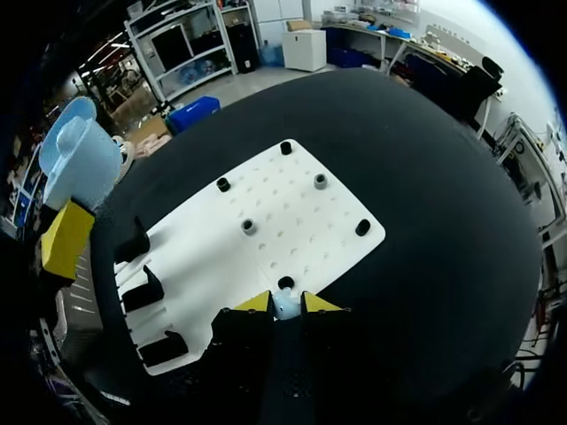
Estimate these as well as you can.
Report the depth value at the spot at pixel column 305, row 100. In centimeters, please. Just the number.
27
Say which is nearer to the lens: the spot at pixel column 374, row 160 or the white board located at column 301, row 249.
white board located at column 301, row 249
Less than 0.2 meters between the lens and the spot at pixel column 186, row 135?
nope
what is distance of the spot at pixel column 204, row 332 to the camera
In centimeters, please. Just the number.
13
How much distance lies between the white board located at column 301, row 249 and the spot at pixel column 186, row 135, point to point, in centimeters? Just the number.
28
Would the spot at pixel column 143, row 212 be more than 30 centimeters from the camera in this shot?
nope
